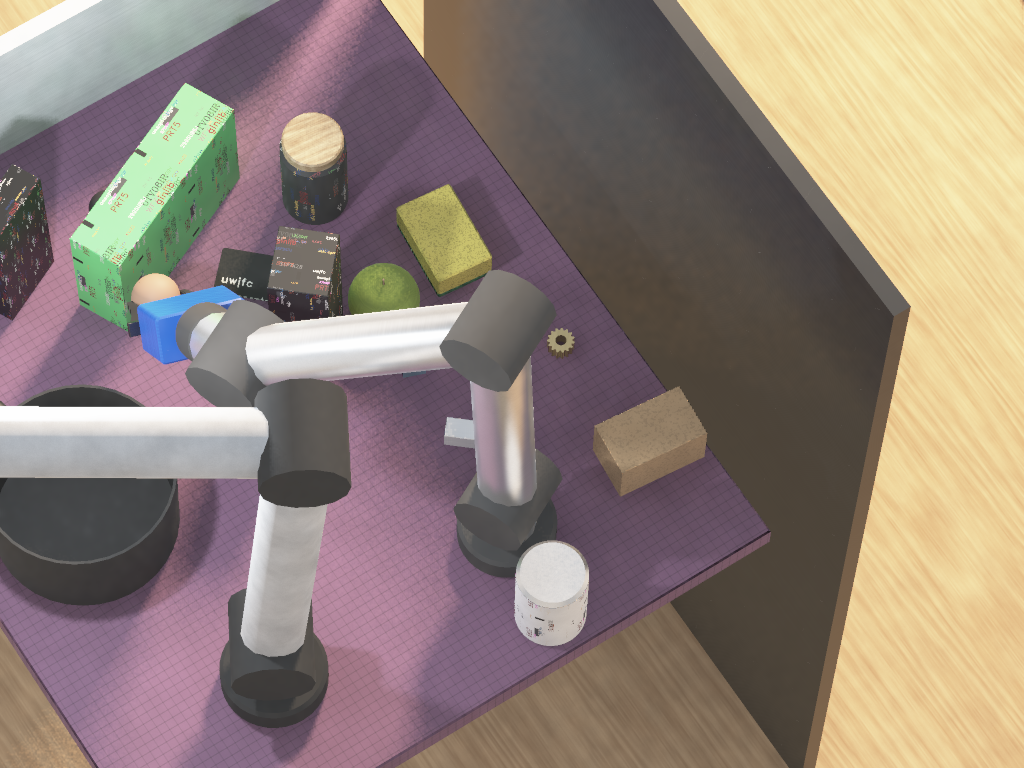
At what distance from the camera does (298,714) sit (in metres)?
4.704

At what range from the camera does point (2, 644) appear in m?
5.704

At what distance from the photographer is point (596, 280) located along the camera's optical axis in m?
5.304

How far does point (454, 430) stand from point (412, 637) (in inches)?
9.00

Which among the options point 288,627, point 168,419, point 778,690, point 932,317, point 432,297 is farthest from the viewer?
point 932,317

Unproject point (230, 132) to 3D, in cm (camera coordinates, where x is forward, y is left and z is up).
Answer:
(488.2, 29.5, 26.4)

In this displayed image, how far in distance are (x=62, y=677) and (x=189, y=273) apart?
0.476 m

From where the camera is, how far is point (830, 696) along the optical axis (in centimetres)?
569.1

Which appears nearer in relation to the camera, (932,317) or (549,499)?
(549,499)

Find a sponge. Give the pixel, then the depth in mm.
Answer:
(444, 240), 4920 mm

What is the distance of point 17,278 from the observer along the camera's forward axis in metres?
4.863

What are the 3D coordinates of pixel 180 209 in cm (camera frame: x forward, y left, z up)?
(486.1, 34.6, 18.2)

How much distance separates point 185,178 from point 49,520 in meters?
0.381

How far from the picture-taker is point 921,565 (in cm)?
576.7

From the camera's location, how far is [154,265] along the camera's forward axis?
4.878m

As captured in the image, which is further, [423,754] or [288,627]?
[423,754]

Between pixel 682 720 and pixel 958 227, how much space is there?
770 millimetres

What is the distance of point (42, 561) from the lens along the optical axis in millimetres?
4681

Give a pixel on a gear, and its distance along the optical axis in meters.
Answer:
(560,338), 4.909 meters
